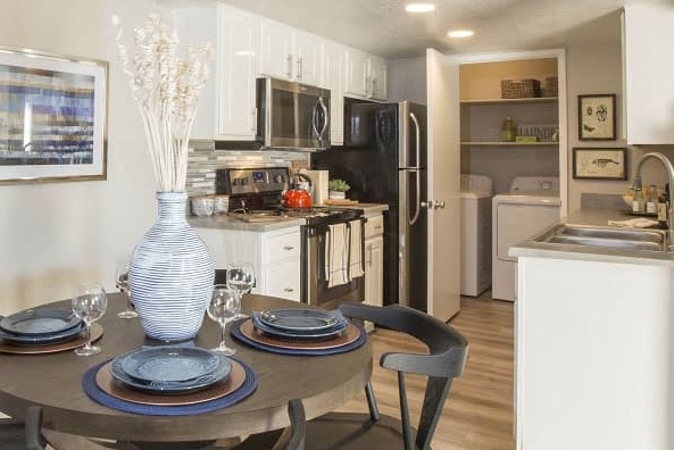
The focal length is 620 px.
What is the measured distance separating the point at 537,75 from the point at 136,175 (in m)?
4.44

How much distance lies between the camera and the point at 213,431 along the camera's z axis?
1209 mm

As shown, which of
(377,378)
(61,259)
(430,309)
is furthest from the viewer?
(430,309)

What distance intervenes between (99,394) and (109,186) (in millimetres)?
2167

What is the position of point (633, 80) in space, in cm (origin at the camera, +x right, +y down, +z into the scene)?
(160, -79, 350)

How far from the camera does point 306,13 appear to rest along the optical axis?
3595mm

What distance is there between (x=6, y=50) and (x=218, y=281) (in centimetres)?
144

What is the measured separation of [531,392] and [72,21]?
106 inches

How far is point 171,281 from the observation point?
158cm

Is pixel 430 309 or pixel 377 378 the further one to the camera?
pixel 430 309

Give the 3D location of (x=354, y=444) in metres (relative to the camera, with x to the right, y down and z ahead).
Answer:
(0.04, 0.60, 1.74)

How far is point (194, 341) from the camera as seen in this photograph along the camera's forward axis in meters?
1.68

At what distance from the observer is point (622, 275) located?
2.41m

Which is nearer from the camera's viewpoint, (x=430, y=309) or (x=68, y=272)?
(x=68, y=272)

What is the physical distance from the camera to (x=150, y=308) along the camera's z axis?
1605 millimetres

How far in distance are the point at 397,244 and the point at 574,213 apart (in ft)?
4.03

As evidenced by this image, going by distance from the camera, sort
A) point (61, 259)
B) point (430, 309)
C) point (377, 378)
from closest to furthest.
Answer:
point (61, 259)
point (377, 378)
point (430, 309)

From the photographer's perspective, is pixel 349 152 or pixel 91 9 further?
pixel 349 152

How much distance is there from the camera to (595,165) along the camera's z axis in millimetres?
5204

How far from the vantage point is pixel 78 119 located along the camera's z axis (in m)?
3.03

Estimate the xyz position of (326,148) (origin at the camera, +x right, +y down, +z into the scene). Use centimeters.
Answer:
(-8, -56, 449)

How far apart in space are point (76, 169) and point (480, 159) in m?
4.44

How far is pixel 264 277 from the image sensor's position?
3.47m
